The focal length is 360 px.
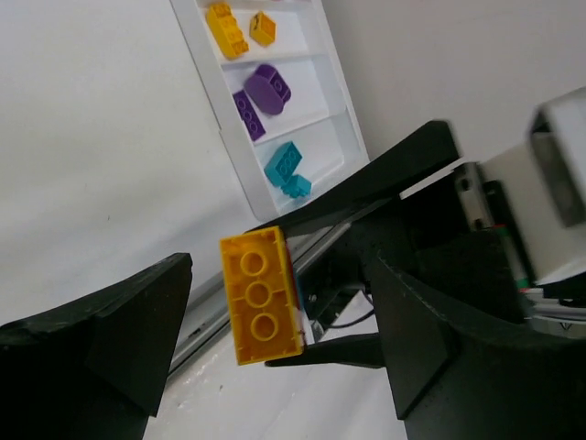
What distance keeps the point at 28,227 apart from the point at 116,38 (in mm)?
208

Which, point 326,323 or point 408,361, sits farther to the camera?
point 326,323

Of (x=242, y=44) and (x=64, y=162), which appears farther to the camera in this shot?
(x=242, y=44)

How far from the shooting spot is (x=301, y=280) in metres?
0.533

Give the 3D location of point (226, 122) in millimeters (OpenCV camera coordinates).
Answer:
(-81, -124, 440)

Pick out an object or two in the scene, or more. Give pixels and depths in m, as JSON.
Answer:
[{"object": "yellow brick", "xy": [260, 302], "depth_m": 0.178}]

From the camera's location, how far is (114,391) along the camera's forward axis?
0.087 meters

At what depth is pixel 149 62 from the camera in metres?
0.389

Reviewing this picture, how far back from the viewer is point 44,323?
0.246 ft

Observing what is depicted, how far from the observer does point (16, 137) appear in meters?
0.289

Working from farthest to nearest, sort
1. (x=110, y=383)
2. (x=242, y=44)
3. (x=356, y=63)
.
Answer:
(x=356, y=63), (x=242, y=44), (x=110, y=383)

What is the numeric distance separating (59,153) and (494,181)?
0.335 metres

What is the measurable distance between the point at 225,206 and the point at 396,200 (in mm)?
292

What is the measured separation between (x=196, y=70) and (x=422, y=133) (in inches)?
14.04

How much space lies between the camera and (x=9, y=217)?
280 millimetres

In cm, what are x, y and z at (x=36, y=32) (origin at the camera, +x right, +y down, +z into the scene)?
(-22.2, -16.5, 30.8)

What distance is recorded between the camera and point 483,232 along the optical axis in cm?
15.6

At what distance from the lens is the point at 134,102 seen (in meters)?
0.370
